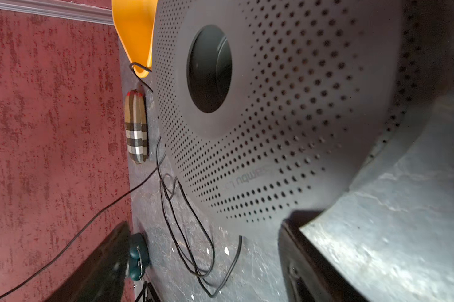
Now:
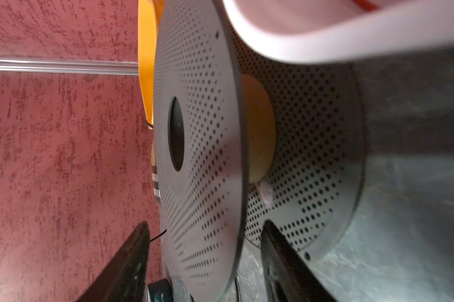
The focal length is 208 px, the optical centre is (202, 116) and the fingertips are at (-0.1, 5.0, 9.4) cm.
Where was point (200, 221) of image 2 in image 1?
[271, 154]
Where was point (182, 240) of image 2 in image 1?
[219, 183]
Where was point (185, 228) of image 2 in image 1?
[230, 169]
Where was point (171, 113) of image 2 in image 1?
[191, 51]
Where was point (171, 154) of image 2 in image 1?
[193, 97]
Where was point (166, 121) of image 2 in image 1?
[185, 60]
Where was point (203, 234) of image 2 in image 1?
[278, 167]
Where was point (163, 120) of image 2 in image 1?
[179, 60]
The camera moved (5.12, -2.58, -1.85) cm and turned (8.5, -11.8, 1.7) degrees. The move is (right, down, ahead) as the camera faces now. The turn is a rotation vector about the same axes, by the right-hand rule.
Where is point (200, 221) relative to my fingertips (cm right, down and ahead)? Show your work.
Same point in image 1: (271, 154)
Lens distortion: small
With the camera's turn undone = (271, 154) rotated by (-8.5, 11.8, -1.7) degrees = (329, 190)
Parallax in x = 329 - 200 = 129 px
Pixels from centre = 329 - 202 = 127 px
Depth = (focal length × move right - pixels from centre × move ahead) / parallax = (208 × 5.12 - 127 × (-1.85)) / 129 = (1064.96 - (-234.95)) / 129 = 1299.91 / 129 = 10.1 cm
Right of the camera ≈ -0.1 cm
Down from the camera ≈ 4.8 cm
Offset = (right, down, depth) - fingertips = (-0.1, 4.8, 10.1) - (-0.1, 5.0, 9.4) = (0.0, -0.2, 0.7) cm
Would closing now pinch that exact spot? maybe
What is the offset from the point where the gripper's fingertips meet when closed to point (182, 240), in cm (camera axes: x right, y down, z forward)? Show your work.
Same point in image 1: (219, 183)
Lens distortion: small
With the camera's turn undone = (219, 183) rotated by (-8.5, 11.8, -1.7) degrees = (269, 222)
Parallax in x = 269 - 182 = 87 px
Pixels from centre = 269 - 202 = 67 px
Depth = (focal length × move right - pixels from centre × move ahead) / parallax = (208 × 5.12 - 67 × (-1.85)) / 87 = (1064.96 - (-123.95)) / 87 = 1188.91 / 87 = 13.7 cm
Right of the camera ≈ -1.3 cm
Down from the camera ≈ 7.8 cm
Offset = (right, down, depth) - fingertips = (-1.3, 7.8, 13.7) - (-0.1, 5.0, 9.4) = (-1.2, 2.8, 4.3) cm
Would closing now pinch that exact spot? no
